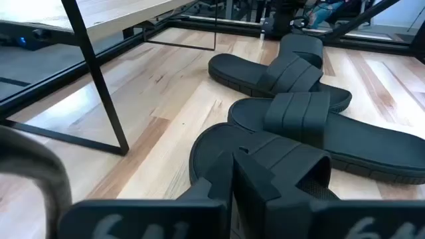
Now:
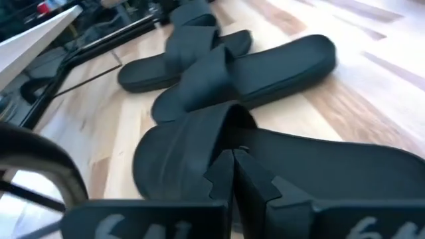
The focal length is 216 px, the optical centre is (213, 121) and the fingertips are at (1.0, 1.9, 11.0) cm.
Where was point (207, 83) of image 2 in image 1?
[302, 120]
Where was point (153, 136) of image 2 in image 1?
[224, 131]
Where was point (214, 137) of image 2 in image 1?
[300, 176]
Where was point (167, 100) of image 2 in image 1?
[247, 108]
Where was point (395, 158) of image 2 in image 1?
out of view
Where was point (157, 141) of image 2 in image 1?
[226, 137]
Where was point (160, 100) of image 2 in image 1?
[241, 104]
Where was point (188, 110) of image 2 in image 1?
[266, 129]
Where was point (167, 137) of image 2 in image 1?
[240, 141]
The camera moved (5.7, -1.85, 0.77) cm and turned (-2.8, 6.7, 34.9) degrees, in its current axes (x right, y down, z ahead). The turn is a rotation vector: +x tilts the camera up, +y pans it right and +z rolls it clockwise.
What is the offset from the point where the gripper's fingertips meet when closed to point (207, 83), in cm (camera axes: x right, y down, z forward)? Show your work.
Same point in image 1: (302, 120)
Lens distortion: small
Corrected for the turn = (302, 120) rotated by (2.8, -6.7, -34.9) degrees = (257, 68)
Parallax in x = 257 − 207 = 50 px
Pixels from centre = 257 − 213 = 44 px
Depth = (focal length × move right − pixels from centre × move ahead) ÷ parallax = (216 × 5.7 − 44 × 0.77) ÷ 50 = (1231.2 − 33.88) ÷ 50 = 1197.32 ÷ 50 = 23.9 cm
Right of the camera = (x − centre x) × depth ÷ focal length = (207 − 213) × 23.9 ÷ 216 = -0.7 cm
Down from the camera = (y − centre y) × depth ÷ focal length = (83 − 121) × 23.9 ÷ 216 = -4.2 cm
Offset = (right, down, depth) − fingertips = (-0.7, -4.2, 23.9) − (1.0, 1.9, 11.0) = (-1.7, -6.1, 12.9) cm
Would the fingertips close on that exact spot? no
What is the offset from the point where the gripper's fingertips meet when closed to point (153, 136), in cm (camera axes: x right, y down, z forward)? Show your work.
Same point in image 1: (224, 131)
Lens distortion: small
Corrected for the turn = (224, 131) rotated by (2.8, -6.7, -34.9) degrees = (201, 120)
Parallax in x = 201 − 153 = 48 px
Pixels from centre = 201 − 213 = -12 px
Depth = (focal length × move right − pixels from centre × move ahead) ÷ parallax = (216 × 5.7 − (-12) × 0.77) ÷ 48 = (1231.2 − (-9.24)) ÷ 48 = 1240.44 ÷ 48 = 25.8 cm
Right of the camera = (x − centre x) × depth ÷ focal length = (153 − 213) × 25.8 ÷ 216 = -7.2 cm
Down from the camera = (y − centre y) × depth ÷ focal length = (136 − 121) × 25.8 ÷ 216 = 1.8 cm
Offset = (right, down, depth) − fingertips = (-7.2, 1.8, 25.8) − (1.0, 1.9, 11.0) = (-8.2, -0.1, 14.8) cm
Would the fingertips close on that exact spot? no
